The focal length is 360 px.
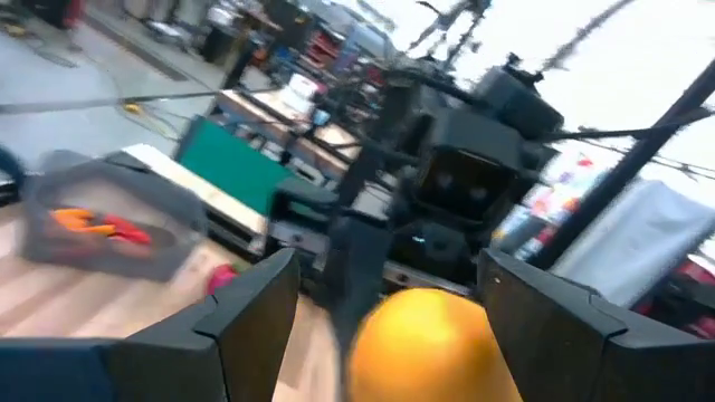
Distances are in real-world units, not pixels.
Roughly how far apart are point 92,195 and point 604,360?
67.1 cm

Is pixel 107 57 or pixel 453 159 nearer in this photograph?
pixel 453 159

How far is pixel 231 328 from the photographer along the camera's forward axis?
62 mm

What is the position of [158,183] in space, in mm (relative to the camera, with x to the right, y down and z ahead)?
(-350, -35, 625)

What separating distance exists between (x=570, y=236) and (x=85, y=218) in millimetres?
740

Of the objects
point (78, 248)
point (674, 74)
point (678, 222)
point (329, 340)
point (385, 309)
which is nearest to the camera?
point (385, 309)

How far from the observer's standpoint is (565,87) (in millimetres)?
3685

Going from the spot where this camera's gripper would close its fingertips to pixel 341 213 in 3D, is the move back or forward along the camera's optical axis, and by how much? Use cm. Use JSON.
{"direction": "forward", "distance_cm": 7.6}

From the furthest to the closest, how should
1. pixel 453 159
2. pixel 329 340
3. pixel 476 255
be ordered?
pixel 329 340 > pixel 476 255 > pixel 453 159

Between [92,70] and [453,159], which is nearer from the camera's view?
[453,159]

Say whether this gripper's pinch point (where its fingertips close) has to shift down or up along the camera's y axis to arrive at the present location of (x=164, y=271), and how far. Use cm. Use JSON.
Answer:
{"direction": "down", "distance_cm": 7.4}

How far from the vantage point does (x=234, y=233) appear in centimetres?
67.3

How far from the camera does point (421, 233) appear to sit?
0.19m

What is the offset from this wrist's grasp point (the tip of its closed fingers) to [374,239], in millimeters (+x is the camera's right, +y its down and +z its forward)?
(-3, -2, 61)

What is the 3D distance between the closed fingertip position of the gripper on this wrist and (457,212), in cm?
9.3

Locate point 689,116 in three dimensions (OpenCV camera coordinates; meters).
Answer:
(0.498, -0.132, 0.541)

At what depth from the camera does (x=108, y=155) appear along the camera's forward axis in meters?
0.62

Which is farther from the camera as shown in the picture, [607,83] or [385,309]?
[607,83]

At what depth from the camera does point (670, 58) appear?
2.98 metres

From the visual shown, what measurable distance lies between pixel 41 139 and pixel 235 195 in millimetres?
1297

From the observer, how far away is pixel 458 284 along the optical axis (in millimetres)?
195

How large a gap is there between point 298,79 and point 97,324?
1843mm

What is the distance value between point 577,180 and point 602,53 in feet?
4.24

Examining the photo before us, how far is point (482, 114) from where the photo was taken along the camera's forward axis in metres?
0.23

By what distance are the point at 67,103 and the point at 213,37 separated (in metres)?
2.86

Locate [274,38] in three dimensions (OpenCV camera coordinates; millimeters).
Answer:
(-1126, -2183, 4750)

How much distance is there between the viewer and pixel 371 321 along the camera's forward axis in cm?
10.9
